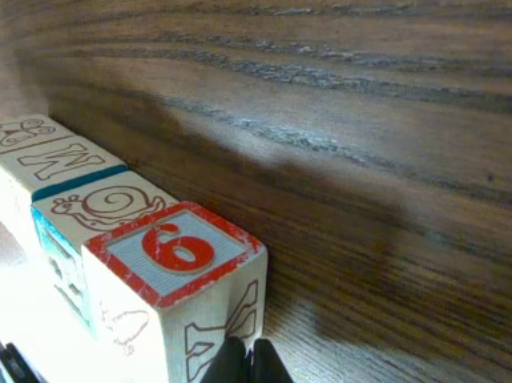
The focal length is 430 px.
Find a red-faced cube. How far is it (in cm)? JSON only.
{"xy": [176, 266], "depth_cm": 8.8}
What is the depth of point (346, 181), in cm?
7.5
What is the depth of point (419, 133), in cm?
6.2
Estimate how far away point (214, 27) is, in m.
0.086
